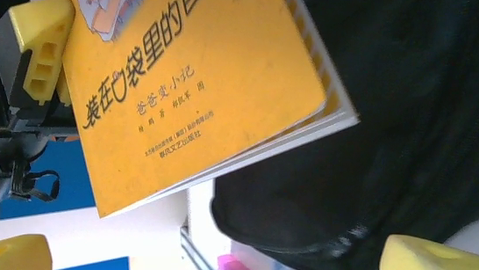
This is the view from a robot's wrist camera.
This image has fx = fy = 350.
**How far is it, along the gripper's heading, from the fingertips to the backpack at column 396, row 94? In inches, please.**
3.8 in

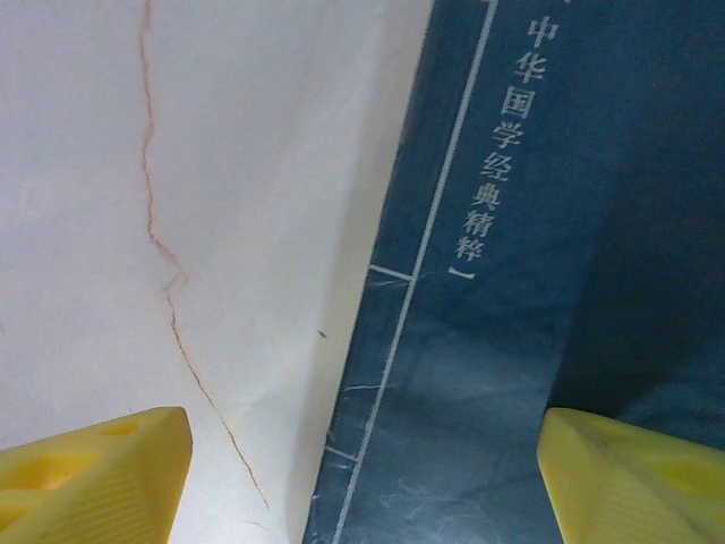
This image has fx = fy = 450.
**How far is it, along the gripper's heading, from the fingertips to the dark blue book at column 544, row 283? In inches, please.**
0.2 in

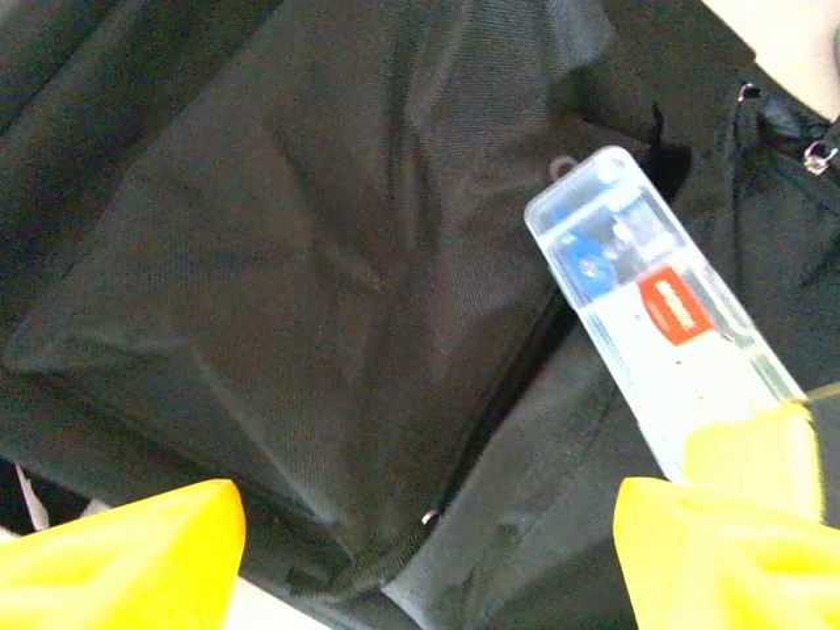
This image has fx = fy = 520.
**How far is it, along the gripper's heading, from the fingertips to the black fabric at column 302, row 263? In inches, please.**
3.3 in

